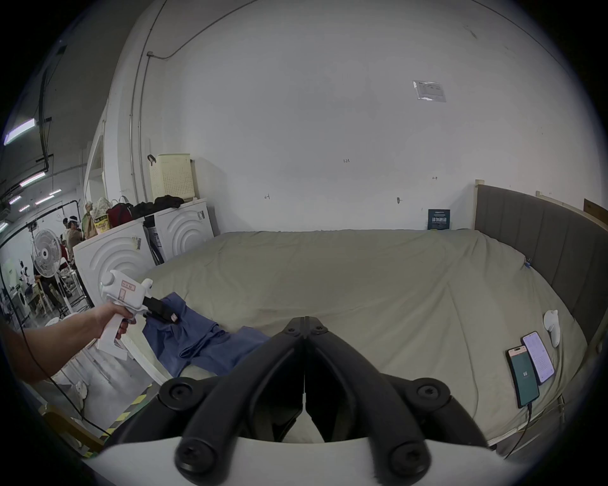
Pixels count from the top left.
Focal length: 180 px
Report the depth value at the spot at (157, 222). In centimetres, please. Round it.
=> 101
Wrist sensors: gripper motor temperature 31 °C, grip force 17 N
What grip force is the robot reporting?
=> The grip force is 17 N.
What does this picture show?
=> It shows a wide-angle view over a bed with a greenish-grey sheet, with black gripper jaws in front and a person's hand holding a white device near some blue fabric.
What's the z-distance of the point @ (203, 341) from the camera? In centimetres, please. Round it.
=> 33
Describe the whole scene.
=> A bed with a greenish-grey sheet and a dark grey headboard stands against a white wall, with two phones lying near its right edge. On the left, a hand holds a white handheld device with a dark tip by a crumpled piece of blue fabric, and behind it are white front-loading machines and a standing fan. The black jaws of a gripper fill the bottom centre of the view.
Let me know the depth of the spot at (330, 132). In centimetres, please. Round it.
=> 108
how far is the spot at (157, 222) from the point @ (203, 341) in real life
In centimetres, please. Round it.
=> 113
